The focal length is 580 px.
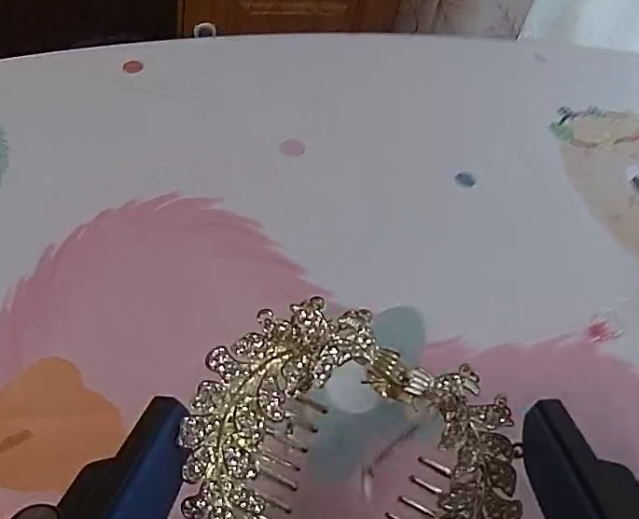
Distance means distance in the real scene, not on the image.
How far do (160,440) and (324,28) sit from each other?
0.863 metres

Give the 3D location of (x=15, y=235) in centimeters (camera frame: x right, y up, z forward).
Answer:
(-13.7, 1.0, 23.3)

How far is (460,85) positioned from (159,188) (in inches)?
8.31

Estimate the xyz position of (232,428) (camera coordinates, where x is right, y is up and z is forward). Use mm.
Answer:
(-19, -36, 116)

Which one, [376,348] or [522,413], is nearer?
[376,348]

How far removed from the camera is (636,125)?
37.6 centimetres

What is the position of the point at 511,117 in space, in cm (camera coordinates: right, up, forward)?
(12.3, 9.2, 34.7)

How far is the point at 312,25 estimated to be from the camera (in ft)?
2.818

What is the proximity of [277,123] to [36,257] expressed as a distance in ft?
0.476

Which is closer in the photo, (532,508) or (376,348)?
(376,348)

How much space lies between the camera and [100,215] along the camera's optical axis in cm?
24.7

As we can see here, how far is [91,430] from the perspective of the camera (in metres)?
0.186

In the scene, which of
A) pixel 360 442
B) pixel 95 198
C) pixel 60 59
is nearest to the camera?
pixel 360 442

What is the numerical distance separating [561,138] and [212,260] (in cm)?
23.9

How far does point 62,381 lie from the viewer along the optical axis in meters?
0.196

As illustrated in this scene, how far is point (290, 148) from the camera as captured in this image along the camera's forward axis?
0.963ft

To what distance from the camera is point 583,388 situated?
0.738 feet

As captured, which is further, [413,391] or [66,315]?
[66,315]

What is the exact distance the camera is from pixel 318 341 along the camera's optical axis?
0.410 ft

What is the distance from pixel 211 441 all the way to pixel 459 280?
166 millimetres

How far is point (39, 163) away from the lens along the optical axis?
0.261 metres

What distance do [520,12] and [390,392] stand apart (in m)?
0.595

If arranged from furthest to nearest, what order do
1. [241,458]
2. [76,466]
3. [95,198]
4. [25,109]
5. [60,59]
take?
[60,59] → [25,109] → [95,198] → [76,466] → [241,458]
